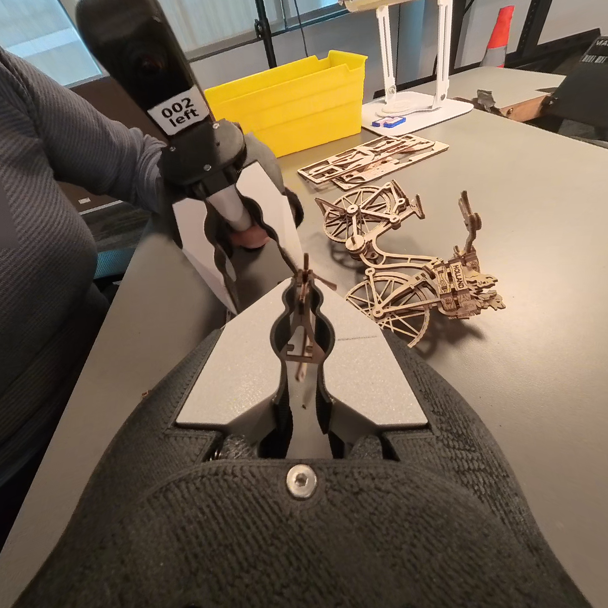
the white lamp stand at [418, 108] depth (from camera):
466 mm
the yellow bin at [289, 108] / the grey table at [526, 230] distance:
385 mm
sensor-to-yellow bin at [289, 108] distance:
415 mm
depth reading for the spot at pixel [448, 405]:
68 mm
distance the spot at pixel [138, 247] to the white lamp stand at [418, 108]:
533 mm
estimated depth of the grey table at [526, 230]:
227 mm
range to the spot at pixel [234, 150]:
196 mm
the spot at pixel [99, 69] depth estimate:
2070 mm
